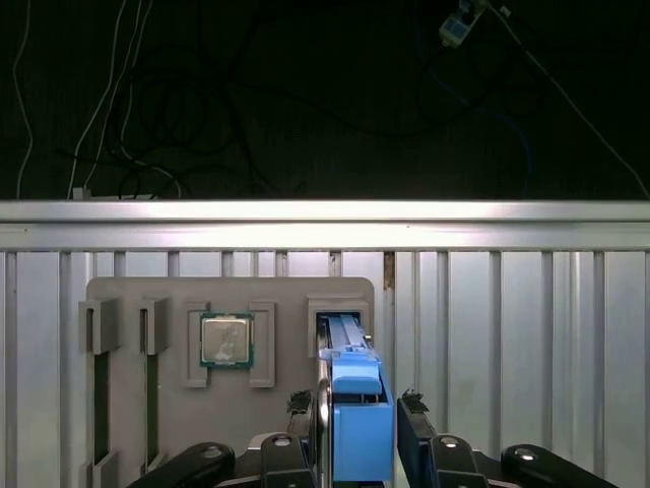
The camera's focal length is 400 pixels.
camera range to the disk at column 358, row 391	5.4 inches
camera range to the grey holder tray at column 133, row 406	11.2 inches
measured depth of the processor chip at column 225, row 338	10.9 inches
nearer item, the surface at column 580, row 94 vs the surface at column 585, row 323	the surface at column 585, row 323
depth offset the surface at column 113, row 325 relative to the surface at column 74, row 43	-33.7 inches
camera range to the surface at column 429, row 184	44.7 inches
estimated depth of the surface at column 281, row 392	11.3 inches
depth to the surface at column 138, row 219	11.6 inches
